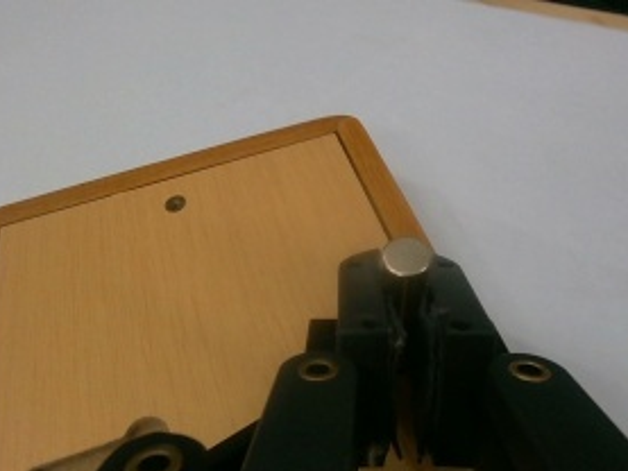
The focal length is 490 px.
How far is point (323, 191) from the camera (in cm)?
13.4
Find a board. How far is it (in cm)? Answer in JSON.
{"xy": [162, 329], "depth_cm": 10.2}
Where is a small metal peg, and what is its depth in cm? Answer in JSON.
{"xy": [406, 259], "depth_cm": 8.8}
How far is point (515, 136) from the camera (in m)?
0.201
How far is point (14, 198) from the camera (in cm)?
19.2
